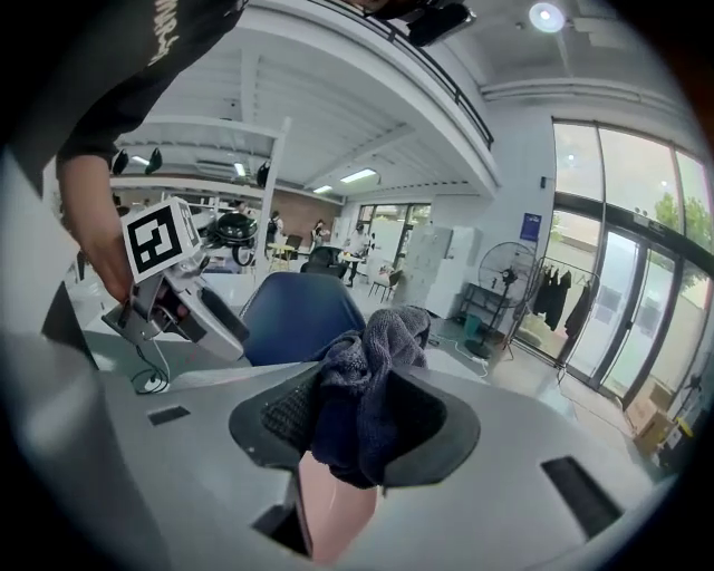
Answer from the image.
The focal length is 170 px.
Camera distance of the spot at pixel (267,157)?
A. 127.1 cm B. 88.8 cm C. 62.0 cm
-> A
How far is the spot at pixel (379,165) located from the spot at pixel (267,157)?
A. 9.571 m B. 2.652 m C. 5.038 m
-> B
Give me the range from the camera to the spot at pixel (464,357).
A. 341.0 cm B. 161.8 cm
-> B
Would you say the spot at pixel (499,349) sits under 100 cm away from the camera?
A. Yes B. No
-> B
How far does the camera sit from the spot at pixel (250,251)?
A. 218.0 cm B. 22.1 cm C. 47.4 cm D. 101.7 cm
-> D
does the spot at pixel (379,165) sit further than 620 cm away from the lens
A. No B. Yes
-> A
